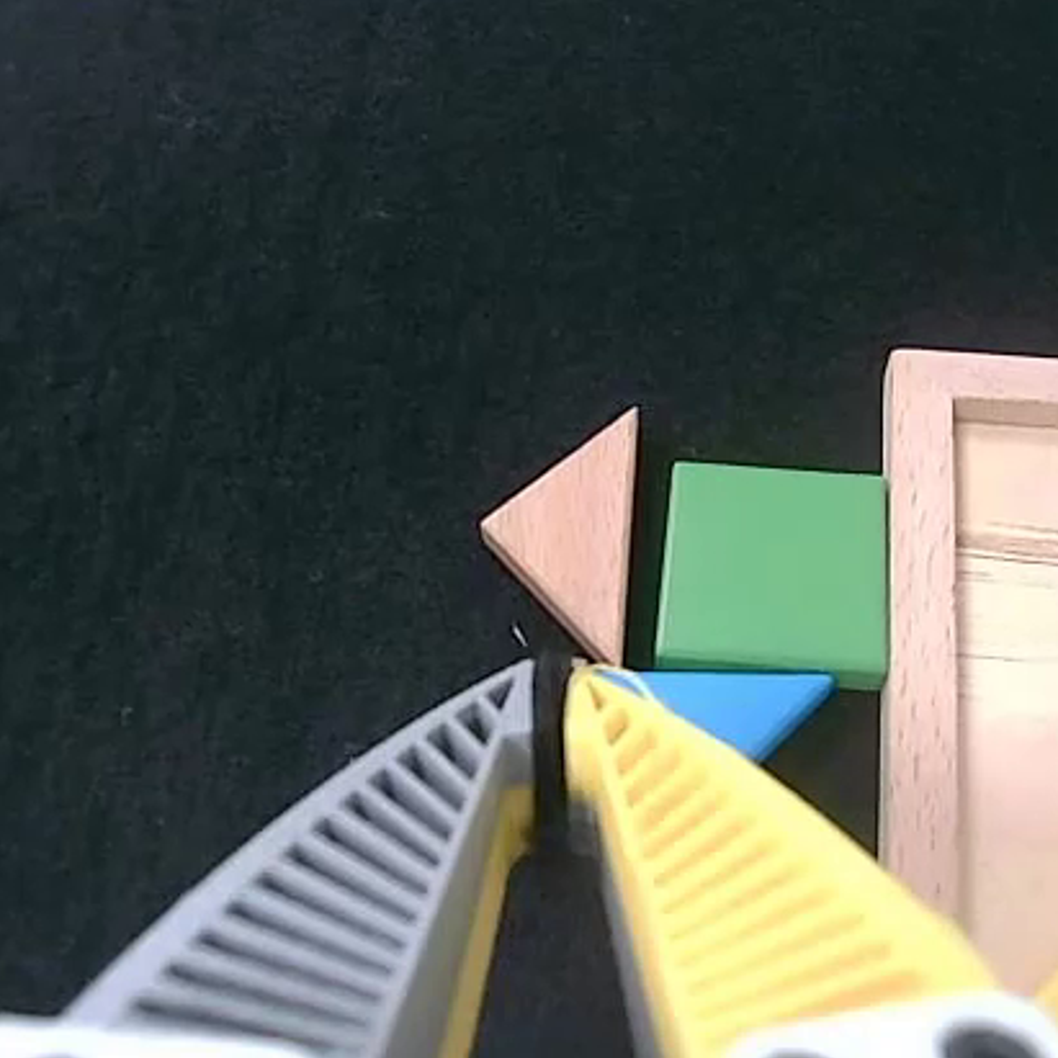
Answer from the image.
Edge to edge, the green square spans 35 millimeters.
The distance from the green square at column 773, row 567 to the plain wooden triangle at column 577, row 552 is 32 millimeters.
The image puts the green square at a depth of 186 millimeters.
